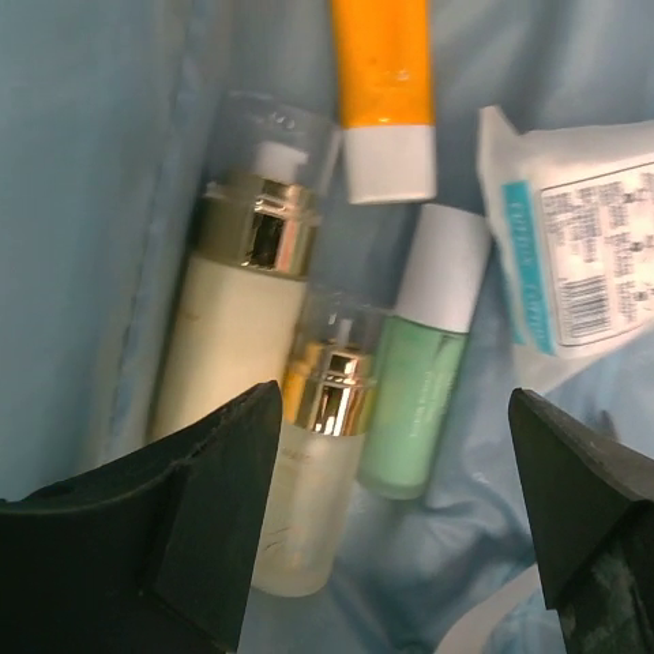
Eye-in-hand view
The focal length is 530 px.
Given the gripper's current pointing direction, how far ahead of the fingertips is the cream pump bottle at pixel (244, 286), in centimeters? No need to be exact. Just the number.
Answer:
5
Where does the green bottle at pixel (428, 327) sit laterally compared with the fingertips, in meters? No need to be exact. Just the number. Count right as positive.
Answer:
+0.01
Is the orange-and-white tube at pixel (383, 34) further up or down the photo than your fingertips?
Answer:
up
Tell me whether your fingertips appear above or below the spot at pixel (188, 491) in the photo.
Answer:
above
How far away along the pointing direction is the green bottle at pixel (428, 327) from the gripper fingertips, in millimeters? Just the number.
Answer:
55
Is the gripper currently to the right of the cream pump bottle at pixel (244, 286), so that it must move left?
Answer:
yes
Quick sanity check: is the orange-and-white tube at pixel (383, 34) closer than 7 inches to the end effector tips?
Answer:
yes
